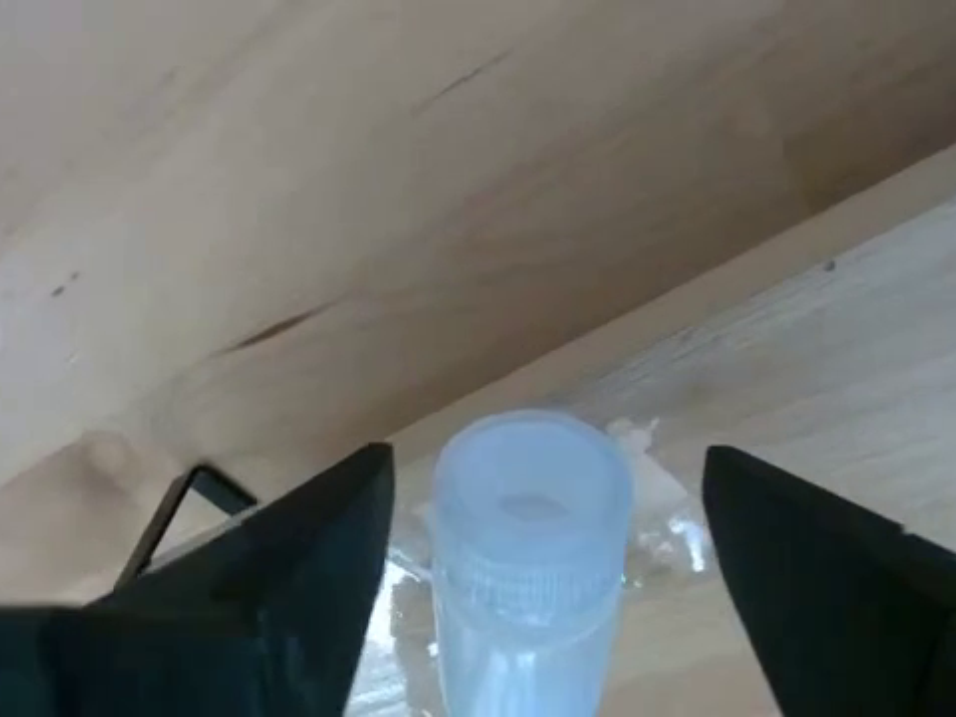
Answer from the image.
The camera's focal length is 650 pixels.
Are the gripper fingertips closer than 1.1 inches to the pale cap at (x=528, y=548)? True or false?
true
